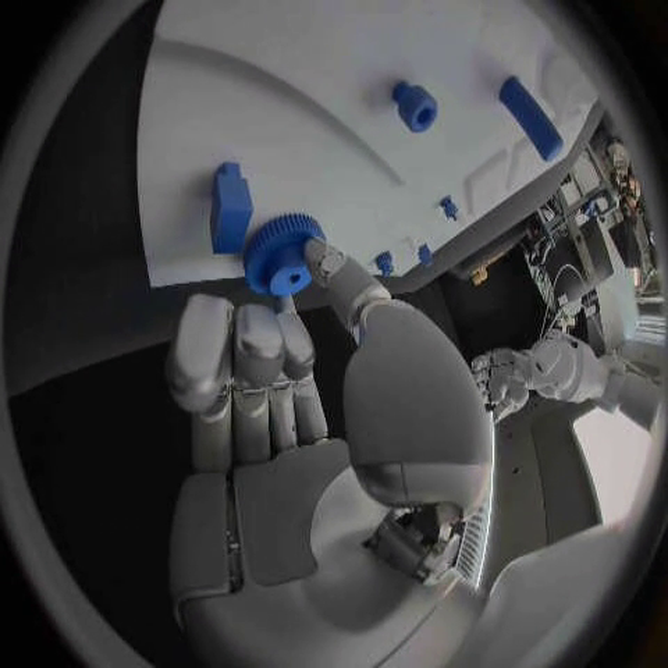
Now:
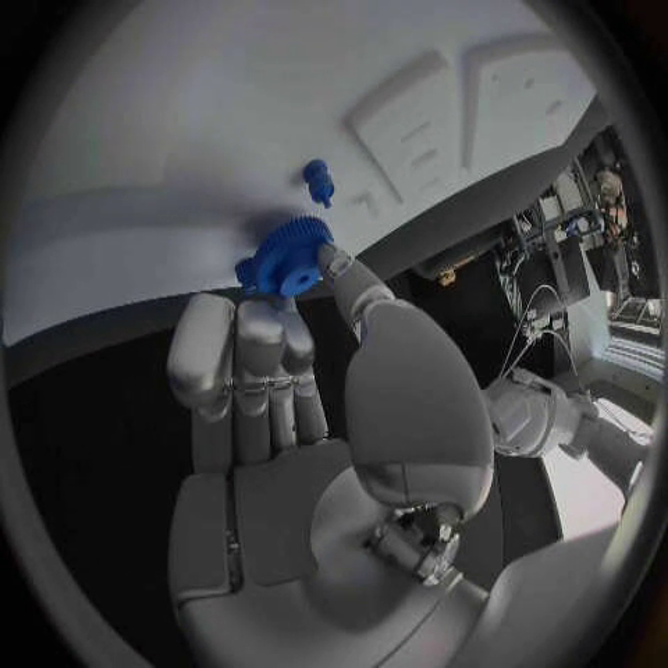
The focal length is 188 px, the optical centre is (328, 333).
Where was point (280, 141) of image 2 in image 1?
[443, 188]
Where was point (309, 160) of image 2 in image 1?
[446, 197]
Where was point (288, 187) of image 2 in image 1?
[432, 209]
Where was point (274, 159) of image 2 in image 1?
[436, 196]
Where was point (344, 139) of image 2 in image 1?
[461, 188]
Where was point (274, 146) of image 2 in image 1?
[440, 190]
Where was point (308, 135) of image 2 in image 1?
[452, 187]
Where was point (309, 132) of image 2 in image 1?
[453, 186]
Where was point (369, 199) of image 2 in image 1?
[458, 216]
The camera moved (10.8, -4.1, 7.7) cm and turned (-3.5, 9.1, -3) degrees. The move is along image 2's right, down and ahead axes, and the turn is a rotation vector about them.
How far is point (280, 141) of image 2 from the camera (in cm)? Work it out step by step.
Same point in image 1: (443, 188)
Lens distortion: too large to triangulate
Depth by eye ≈ 6.4 cm
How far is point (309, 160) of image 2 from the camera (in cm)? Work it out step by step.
Same point in image 1: (446, 197)
Lens distortion: too large to triangulate
Depth by eye ≈ 8.1 cm
